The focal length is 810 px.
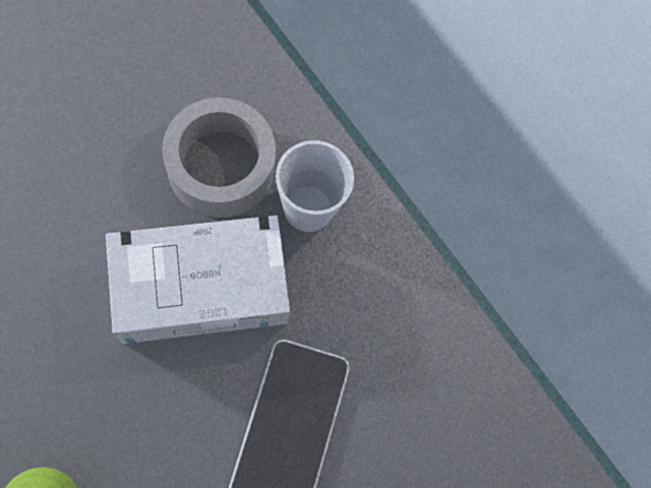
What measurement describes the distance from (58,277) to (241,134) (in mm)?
225

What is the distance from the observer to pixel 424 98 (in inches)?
48.21

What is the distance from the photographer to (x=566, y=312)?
48.61 inches

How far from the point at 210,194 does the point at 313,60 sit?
2.767 feet

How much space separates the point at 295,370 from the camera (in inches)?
29.78

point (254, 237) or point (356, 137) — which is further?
point (356, 137)

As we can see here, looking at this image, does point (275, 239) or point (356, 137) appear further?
point (356, 137)

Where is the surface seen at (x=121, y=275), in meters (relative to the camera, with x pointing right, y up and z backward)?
(-0.179, -0.027, -0.715)

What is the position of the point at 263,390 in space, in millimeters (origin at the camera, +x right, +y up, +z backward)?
(-57, -135, -749)

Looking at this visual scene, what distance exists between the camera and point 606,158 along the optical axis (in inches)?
36.07

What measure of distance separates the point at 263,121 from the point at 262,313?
0.189 meters

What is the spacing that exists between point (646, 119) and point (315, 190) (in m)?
0.341

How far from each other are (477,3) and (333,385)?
1.618ft

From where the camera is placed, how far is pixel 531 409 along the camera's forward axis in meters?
0.774

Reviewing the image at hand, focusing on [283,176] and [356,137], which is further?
[356,137]

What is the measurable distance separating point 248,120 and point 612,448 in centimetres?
95.1

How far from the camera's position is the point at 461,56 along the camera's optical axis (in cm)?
106.1

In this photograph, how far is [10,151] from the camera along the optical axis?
79.8cm

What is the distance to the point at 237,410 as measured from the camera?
0.751 metres

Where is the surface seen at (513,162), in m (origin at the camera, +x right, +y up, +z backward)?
(0.255, 0.111, -1.106)

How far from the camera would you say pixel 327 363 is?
0.761 m
